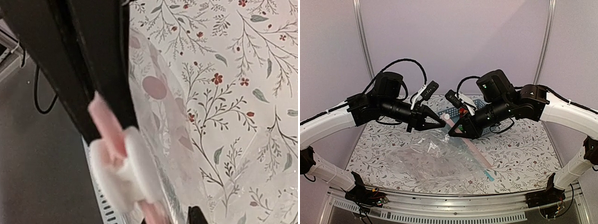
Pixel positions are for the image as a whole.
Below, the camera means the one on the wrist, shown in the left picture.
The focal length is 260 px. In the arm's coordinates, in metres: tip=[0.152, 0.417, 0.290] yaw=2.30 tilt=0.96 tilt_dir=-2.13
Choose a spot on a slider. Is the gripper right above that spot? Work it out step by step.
Slider: pixel (125, 168)
Where the gripper would land: (247, 204)
Offset right in the image ~ 0.003 m
Offset up in the image ~ 0.015 m
Image right, in the arm's axes = (cos(yaw), sin(yaw)) = (cos(2.30), sin(2.30)) = (-0.666, 0.746)
Image up, in the arm's axes = (-sin(yaw), cos(yaw)) = (-0.746, -0.666)
Move = offset right * image right + offset up * image up = 0.003 * (-0.666, 0.746) + 0.015 * (-0.746, -0.666) = (-0.013, -0.008) m
New position = tip + move = (0.152, 0.417) + (-0.013, -0.008) = (0.139, 0.409) m
Length of the move = sqrt((-0.013)**2 + (-0.008)**2) = 0.015 m
Lined up (within 0.02 m)? 0.015 < 0.02, so yes
